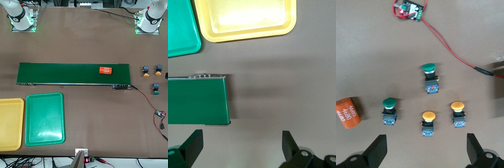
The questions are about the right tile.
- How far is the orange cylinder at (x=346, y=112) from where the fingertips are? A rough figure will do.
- Roughly 32 cm.
